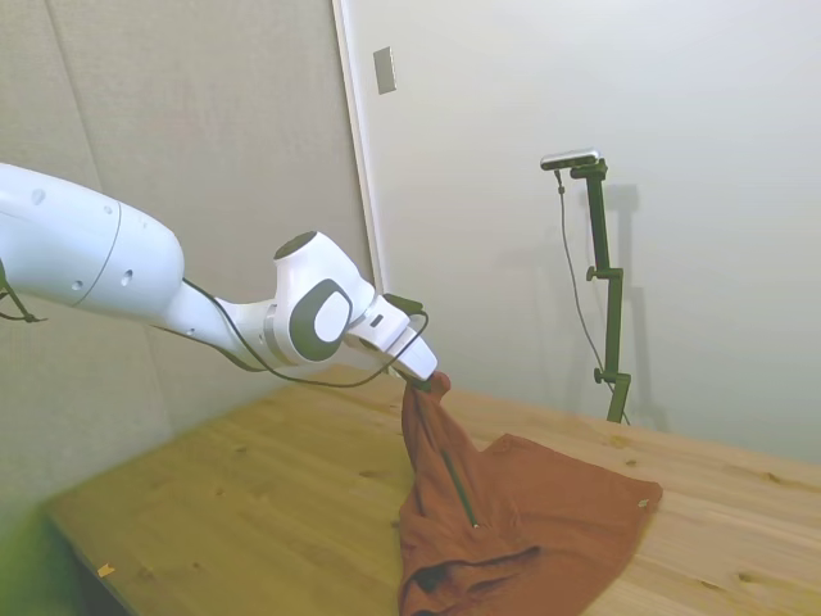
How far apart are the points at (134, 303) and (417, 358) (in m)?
0.37
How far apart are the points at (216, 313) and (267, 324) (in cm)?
7.2
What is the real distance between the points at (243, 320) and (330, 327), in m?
0.13
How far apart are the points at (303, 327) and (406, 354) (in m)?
0.16
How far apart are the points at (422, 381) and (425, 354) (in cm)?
13.3
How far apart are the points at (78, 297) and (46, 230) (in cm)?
6.7
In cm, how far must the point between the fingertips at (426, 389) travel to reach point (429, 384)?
1.6
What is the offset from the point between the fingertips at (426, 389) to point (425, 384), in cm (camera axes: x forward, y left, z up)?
-1.8, 0.3, 1.1
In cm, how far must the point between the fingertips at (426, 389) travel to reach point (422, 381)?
3.0
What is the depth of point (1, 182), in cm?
40.6
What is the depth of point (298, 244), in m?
0.67
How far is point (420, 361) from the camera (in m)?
0.73
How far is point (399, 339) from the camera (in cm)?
72.0
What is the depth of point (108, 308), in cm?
48.3
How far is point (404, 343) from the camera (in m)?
0.72
